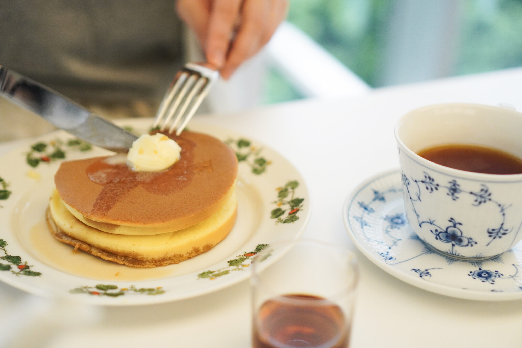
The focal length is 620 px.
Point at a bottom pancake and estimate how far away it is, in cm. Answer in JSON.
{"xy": [141, 244], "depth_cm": 38.5}
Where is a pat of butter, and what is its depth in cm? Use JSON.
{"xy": [153, 153], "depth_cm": 41.5}
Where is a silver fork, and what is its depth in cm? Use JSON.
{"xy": [185, 96], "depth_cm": 52.7}
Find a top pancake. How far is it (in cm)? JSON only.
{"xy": [153, 189], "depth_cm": 40.0}
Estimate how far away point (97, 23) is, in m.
0.637
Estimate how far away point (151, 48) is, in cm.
68.4
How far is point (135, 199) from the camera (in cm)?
39.0
